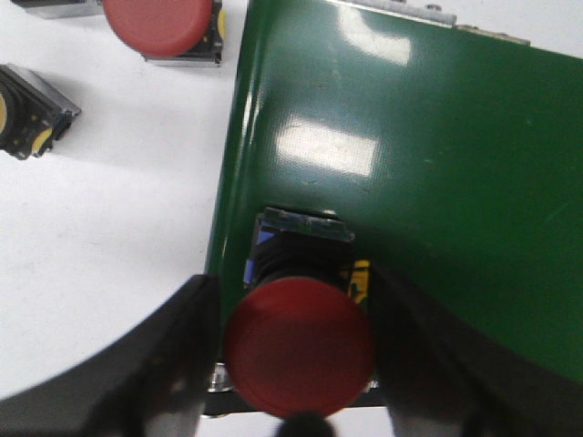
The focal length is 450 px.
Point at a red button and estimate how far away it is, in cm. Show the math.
Location: (301, 350)
Edge pixels: (224, 348), (372, 345)
Size in the image = √((372 − 224)² + (348 − 345)²) = 148 px
True size ≈ 3.6 cm
Depth = focal length × true size ÷ size in the image = 450 × 3.6 ÷ 148 = 10.9 cm
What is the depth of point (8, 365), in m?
0.26
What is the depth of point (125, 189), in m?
0.24
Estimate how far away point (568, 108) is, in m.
0.18
